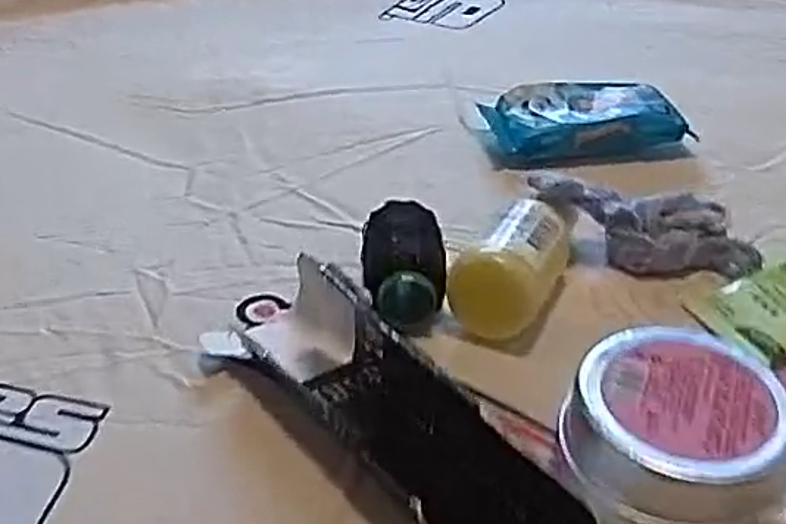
Which way could the black torn wrapper slide in the image and risk hitting the pink lid, right or left? Answer: right
Splitting the image with a vertical line between the blue tissue pack and the black torn wrapper, is the blue tissue pack in the left or right part? Answer: right
Mirror the photo across its vertical centre line. From the pink lid, which way is the yellow bottle near [507, 265] now, right or left? Answer: right
If the blue tissue pack were knocked straight sideways toward the closer of the photo's left and right edges, which edge would it head for, right or left? Answer: right
A horizontal line sweeps up the photo from the bottom edge. Which of the black torn wrapper or the yellow bottle near [507, 265] does it touch first? Answer: the black torn wrapper
